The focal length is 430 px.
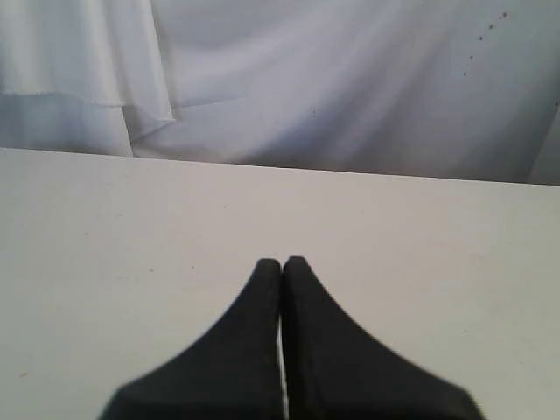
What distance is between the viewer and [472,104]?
2.413 feet

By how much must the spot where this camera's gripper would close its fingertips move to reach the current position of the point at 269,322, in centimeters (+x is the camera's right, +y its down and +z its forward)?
(-0.3, -0.7, -3.8)

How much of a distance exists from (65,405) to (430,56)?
0.664 meters

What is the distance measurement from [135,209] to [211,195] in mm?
101

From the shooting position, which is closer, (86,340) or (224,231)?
(86,340)

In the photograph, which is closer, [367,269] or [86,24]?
[367,269]

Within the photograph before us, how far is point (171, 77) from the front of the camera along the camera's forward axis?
2.361ft

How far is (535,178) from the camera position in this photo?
79.9 cm

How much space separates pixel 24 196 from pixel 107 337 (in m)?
0.305

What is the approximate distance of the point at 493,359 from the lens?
36.3cm

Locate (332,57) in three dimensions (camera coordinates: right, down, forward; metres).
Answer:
(0.087, -0.213, 0.692)

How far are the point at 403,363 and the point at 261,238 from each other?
442mm

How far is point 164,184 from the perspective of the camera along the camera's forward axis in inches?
24.47

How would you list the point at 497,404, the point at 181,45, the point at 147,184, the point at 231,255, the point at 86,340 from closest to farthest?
1. the point at 497,404
2. the point at 86,340
3. the point at 231,255
4. the point at 147,184
5. the point at 181,45

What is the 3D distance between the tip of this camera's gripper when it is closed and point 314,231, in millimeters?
408

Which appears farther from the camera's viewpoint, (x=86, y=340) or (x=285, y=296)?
(x=86, y=340)

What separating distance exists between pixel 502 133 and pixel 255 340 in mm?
802

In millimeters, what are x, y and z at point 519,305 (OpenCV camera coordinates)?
(234, 112, 423)

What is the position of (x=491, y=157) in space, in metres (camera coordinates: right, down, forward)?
(0.383, -0.058, 0.782)

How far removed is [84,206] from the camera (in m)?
0.558

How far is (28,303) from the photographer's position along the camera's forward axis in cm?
40.0

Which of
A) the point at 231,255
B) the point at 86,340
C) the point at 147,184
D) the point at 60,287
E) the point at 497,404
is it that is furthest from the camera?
the point at 147,184

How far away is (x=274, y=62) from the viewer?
0.703 m

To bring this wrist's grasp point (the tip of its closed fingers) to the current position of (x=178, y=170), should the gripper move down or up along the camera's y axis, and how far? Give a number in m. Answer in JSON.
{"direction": "up", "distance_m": 0.063}

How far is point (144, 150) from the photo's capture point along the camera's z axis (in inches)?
30.87

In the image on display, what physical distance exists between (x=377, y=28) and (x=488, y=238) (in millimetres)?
351

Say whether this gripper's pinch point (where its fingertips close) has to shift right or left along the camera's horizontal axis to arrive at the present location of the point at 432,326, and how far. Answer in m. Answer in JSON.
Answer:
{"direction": "right", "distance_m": 0.138}
